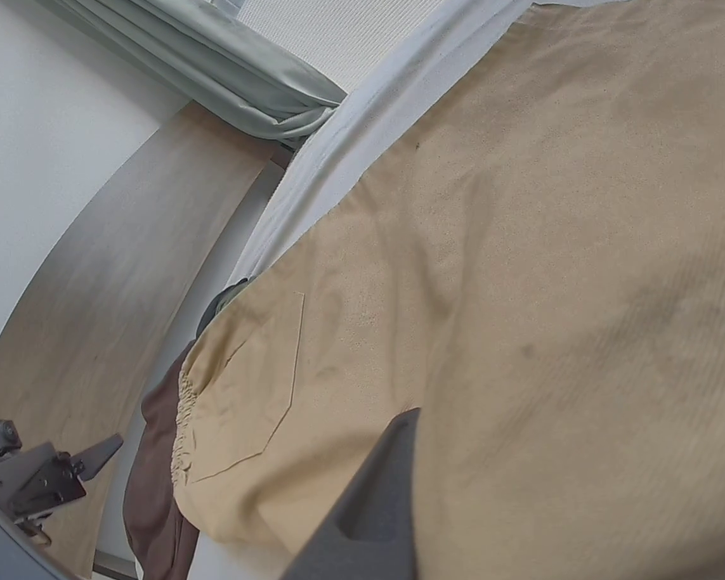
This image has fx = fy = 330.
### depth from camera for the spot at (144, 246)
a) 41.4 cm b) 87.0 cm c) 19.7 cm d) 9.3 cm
b) 87.0 cm

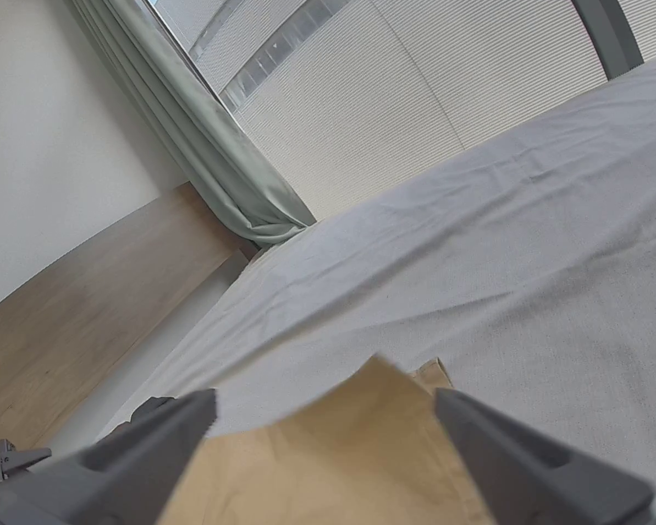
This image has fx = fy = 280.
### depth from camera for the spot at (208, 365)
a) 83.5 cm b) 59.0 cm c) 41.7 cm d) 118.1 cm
b) 59.0 cm

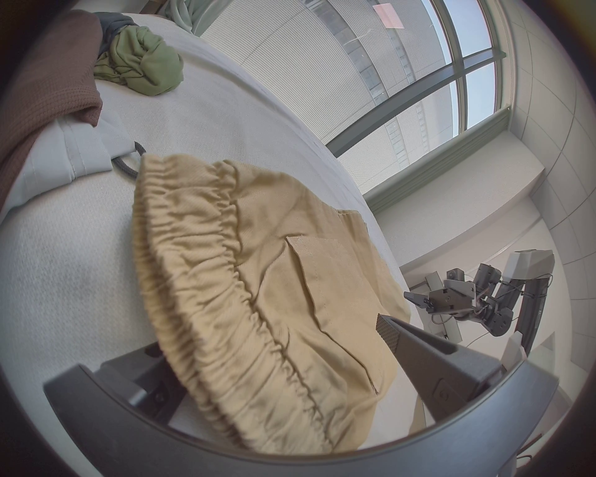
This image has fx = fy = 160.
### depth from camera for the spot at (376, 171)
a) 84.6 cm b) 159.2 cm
b) 159.2 cm

